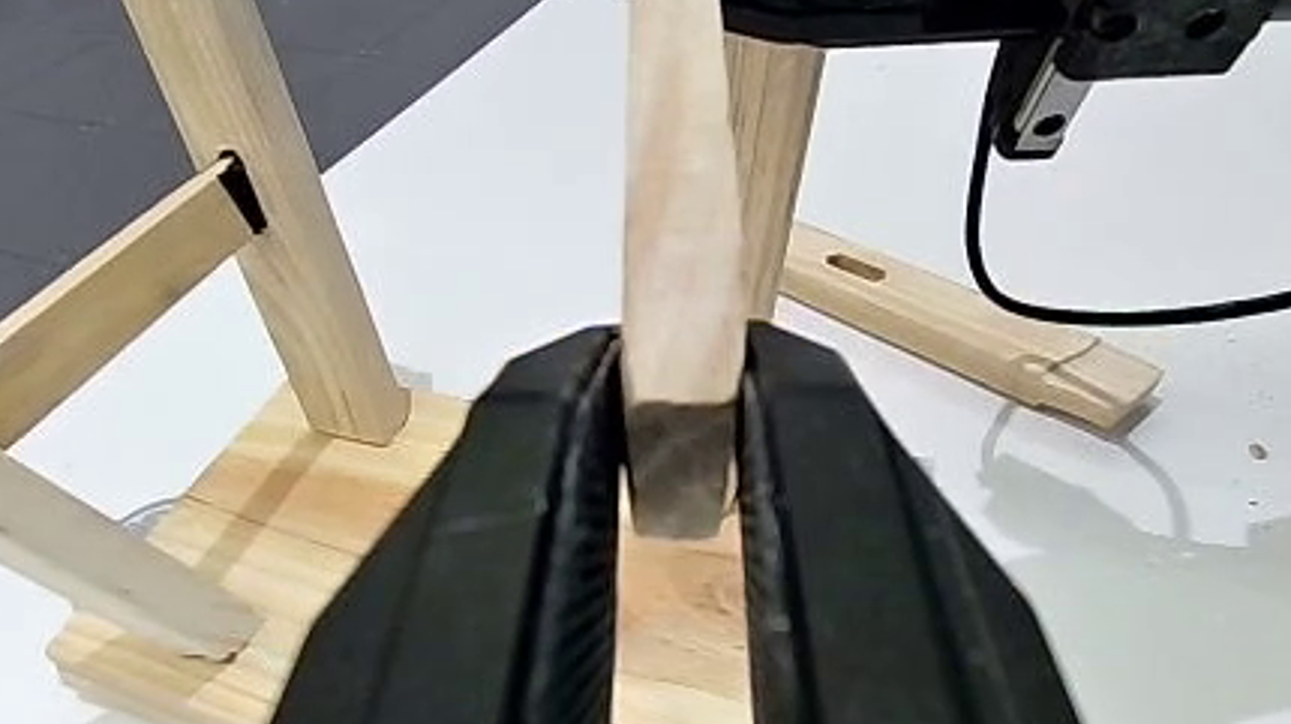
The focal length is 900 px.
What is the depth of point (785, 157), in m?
0.24
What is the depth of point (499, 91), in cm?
68.0
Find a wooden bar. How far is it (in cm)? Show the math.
Location: (61, 337)
Opposite edges: (70, 271), (128, 344)
Apparent size = sqrt((128 - 70)**2 + (344 - 271)**2) = 93 px
True size ~ 2.5 cm
Distance = focal length * true size / apparent size = 900 * 2.5 / 93 = 24.2 cm
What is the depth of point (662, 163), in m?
0.10
